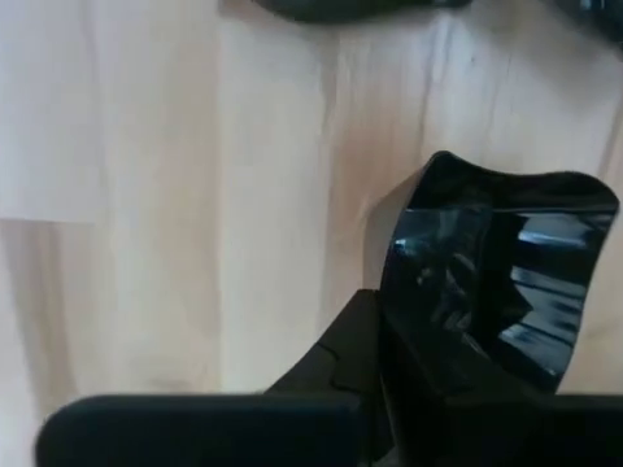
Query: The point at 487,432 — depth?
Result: 4.4 cm.
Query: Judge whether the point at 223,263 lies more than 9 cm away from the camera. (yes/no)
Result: Yes.
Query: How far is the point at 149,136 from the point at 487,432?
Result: 15.7 cm.
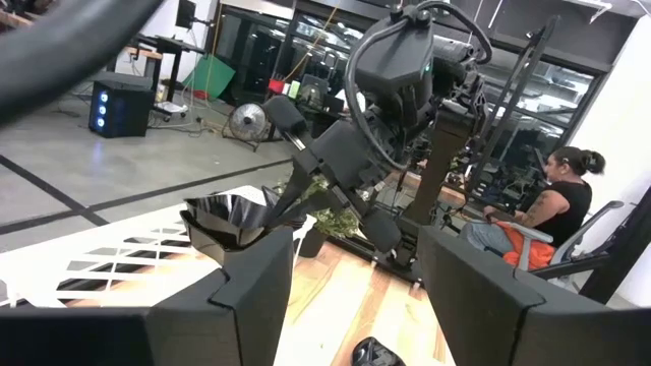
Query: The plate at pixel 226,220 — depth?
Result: 35.2 cm.
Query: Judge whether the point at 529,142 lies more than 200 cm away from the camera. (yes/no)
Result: Yes.
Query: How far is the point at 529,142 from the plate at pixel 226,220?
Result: 387.3 cm.
